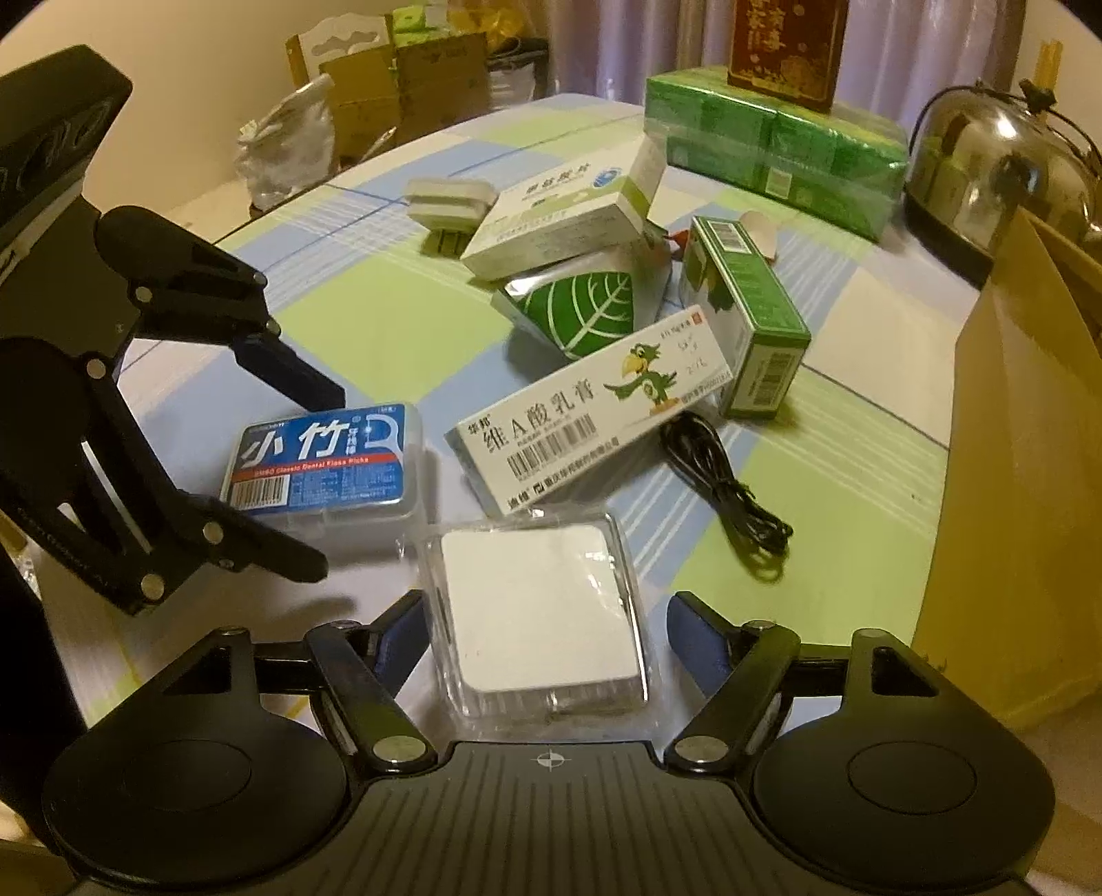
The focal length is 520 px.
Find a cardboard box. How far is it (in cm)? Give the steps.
Position in the image: (541, 437)
Opposite edges: (569, 365), (615, 452)
Span in the image = sqrt((615 - 569)^2 + (452 - 365)^2) = 98 px
Actual span: about 3.8 cm
Depth = focal length * actual span / span in the image = 520 * 3.8 / 98 = 20.2 cm
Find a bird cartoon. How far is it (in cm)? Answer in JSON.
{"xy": [637, 362], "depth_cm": 20.5}
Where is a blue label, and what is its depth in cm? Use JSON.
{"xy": [330, 458], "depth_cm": 18.3}
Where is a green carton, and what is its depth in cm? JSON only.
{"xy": [839, 166], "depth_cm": 34.3}
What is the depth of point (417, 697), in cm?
15.7
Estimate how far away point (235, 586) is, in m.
0.188
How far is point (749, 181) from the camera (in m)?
0.414
